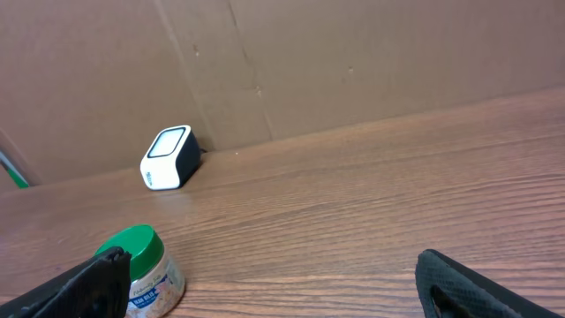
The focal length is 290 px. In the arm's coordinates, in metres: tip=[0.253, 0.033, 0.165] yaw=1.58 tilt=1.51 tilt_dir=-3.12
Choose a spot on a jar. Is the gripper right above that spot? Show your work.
Jar: at (155, 274)
Spot straight below the gripper: below the image
Error right in the image ≈ -0.166 m
Error up in the image ≈ 0.132 m
Image right, in the arm's axes = (cos(yaw), sin(yaw)) = (cos(1.58), sin(1.58)) = (-0.009, 1.000)
Image up, in the arm's axes = (-sin(yaw), cos(yaw)) = (-1.000, -0.009)
Move = error right × image right + error up × image up = -0.166 × (-0.009, 1.000) + 0.132 × (-1.000, -0.009) = (-0.131, -0.167) m
New position = tip + move = (0.253, 0.033) + (-0.131, -0.167) = (0.122, -0.134) m
Length of the move = √((-0.131)² + (-0.167)²) = 0.212 m
Lined up (within 0.02 m)? 0.212 ≥ 0.02, so no
